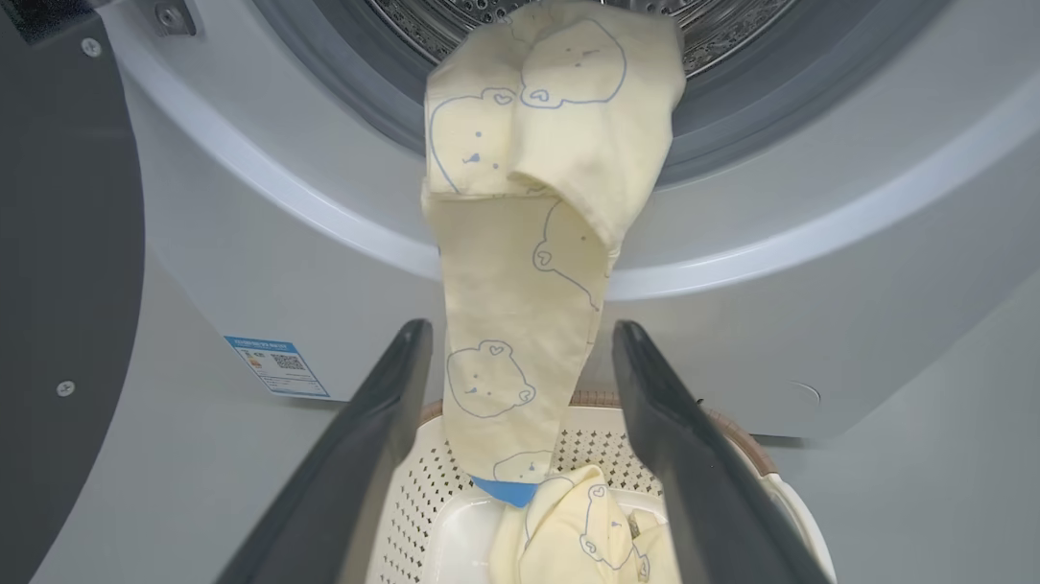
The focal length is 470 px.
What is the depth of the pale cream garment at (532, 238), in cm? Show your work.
Real size ≈ 10.9 cm
Opposite edges: (422, 197), (610, 268)
Size in the image = √((610 - 422)² + (268 - 197)²) = 201 px
Distance from the camera = focal length · real size / size in the image = 470 · 10.9 / 201 = 25.5 cm
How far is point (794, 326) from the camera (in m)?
0.335
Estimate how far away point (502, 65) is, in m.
0.252
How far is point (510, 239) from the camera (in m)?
0.260
